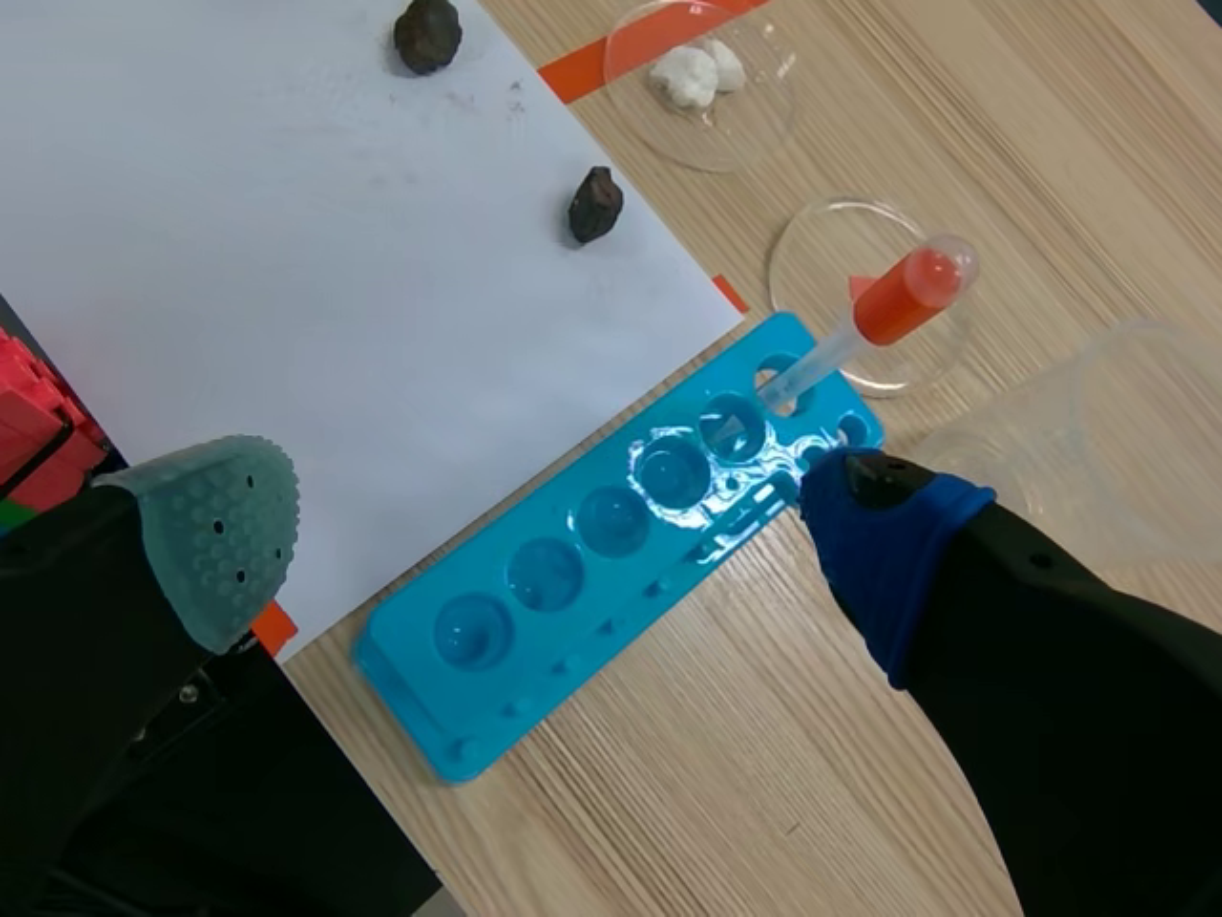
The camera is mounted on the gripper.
camera depth of the blue well tray near 592,614 ... 189 mm
the blue well tray near 592,614 aperture needed ... 48 mm
the blue well tray near 592,614 major axis length ... 156 mm
